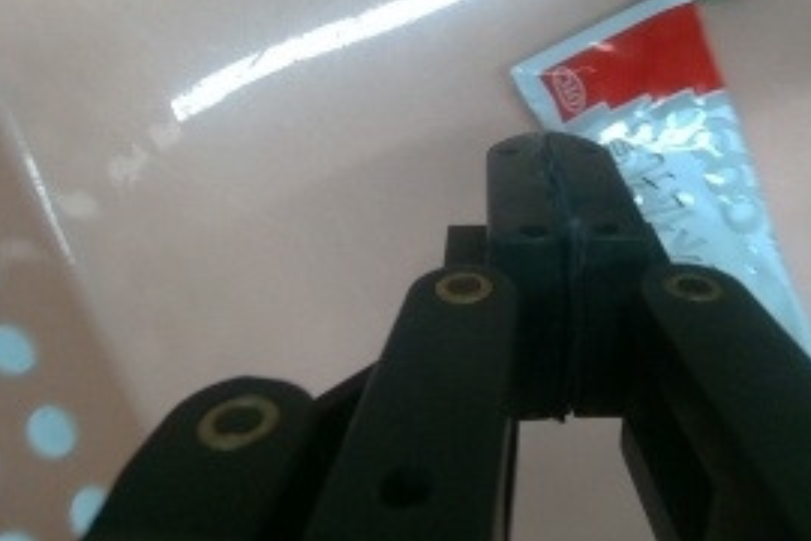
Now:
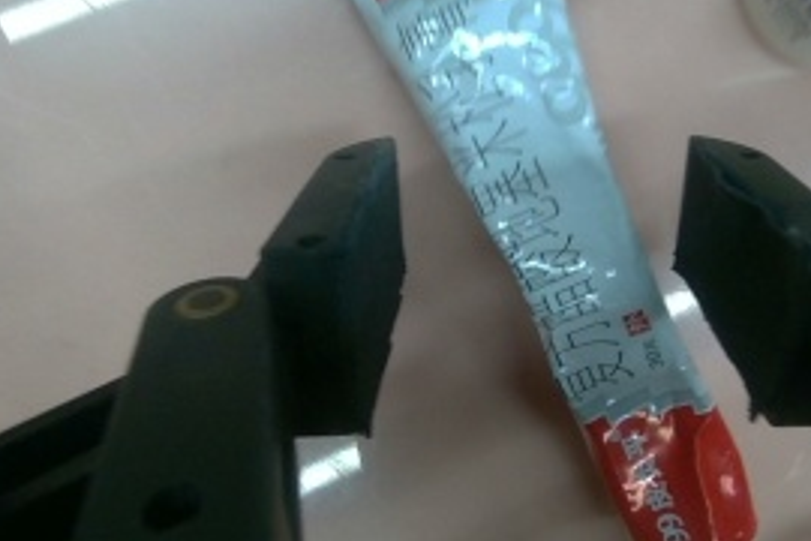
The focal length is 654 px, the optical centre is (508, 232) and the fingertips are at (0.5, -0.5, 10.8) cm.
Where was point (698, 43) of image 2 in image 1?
out of view
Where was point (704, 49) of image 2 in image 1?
out of view
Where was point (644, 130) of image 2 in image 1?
[807, 226]
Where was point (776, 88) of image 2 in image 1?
out of view
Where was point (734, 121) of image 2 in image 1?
out of view
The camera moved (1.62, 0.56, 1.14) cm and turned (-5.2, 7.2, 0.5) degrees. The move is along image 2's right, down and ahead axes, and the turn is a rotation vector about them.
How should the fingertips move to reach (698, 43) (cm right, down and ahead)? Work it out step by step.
In image 1: out of view, so can't triangulate
Estimated depth ≈ 11.3 cm
Right of the camera = (x − centre x) × depth / focal length = (698 − 508) × 11.3 / 654 = 3.3 cm
Down from the camera = (y − centre y) × depth / focal length = (43 − 232) × 11.3 / 654 = -3.3 cm
From the fingertips = (right, down, depth) − fingertips = (3.3, -3.3, 11.3) − (0.5, -0.5, 10.8) = (2.8, -2.8, 0.5) cm
If I closed now, would that point be between the fingertips? no
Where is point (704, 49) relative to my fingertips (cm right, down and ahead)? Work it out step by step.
In image 1: out of view, so can't triangulate
Estimated depth ≈ 11.3 cm
Right of the camera = (x − centre x) × depth / focal length = (704 − 508) × 11.3 / 654 = 3.4 cm
Down from the camera = (y − centre y) × depth / focal length = (49 − 232) × 11.3 / 654 = -3.2 cm
From the fingertips = (right, down, depth) − fingertips = (3.4, -3.2, 11.3) − (0.5, -0.5, 10.8) = (2.9, -2.7, 0.5) cm
If I closed now, would that point be between the fingertips? no
